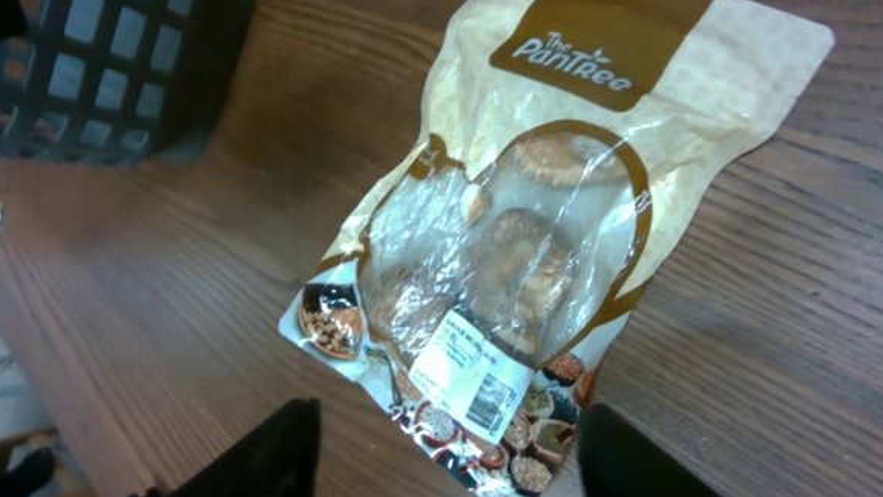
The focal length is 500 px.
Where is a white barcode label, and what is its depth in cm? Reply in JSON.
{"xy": [465, 375], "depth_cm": 21.0}
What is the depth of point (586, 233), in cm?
19.6
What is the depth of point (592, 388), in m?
0.210
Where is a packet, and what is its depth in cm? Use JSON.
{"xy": [612, 80], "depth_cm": 19.0}
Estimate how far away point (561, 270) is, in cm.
19.9
